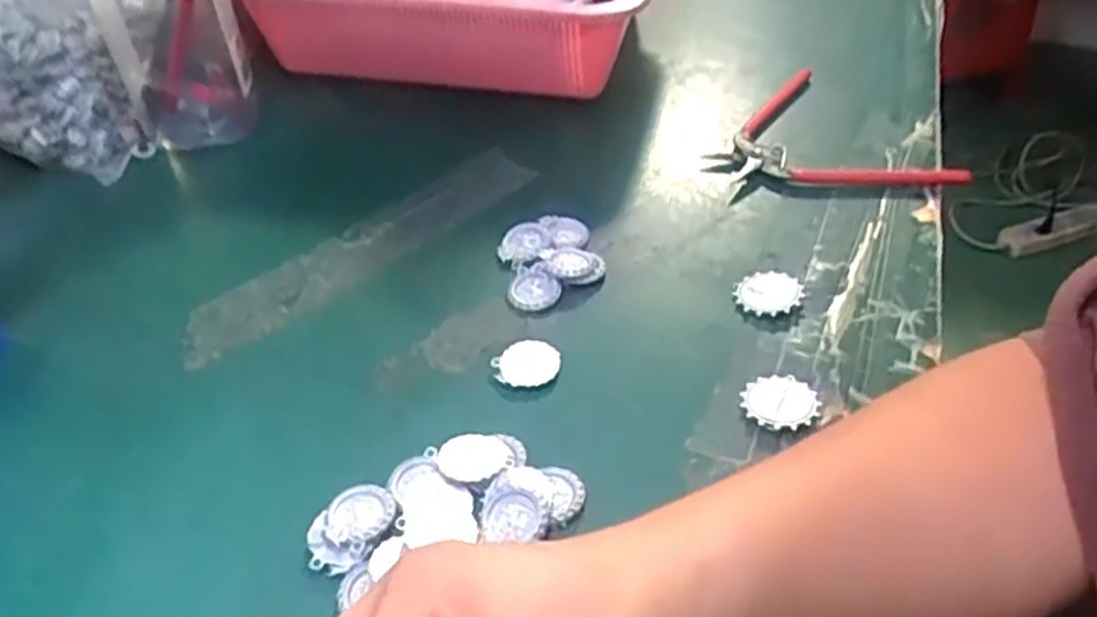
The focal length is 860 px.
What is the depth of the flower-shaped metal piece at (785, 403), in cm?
39.2
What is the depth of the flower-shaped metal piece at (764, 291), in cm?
44.3
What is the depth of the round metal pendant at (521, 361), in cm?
41.4
